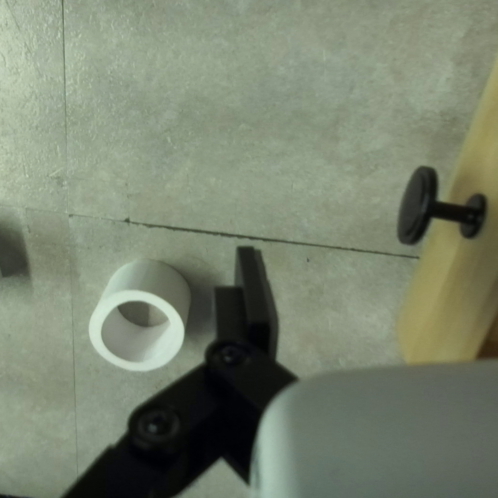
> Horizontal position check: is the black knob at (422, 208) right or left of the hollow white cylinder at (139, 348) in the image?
right
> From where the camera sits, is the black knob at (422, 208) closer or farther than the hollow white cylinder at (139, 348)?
closer
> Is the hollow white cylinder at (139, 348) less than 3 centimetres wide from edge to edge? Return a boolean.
false
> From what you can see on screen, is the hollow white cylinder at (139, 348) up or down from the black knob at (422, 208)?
down
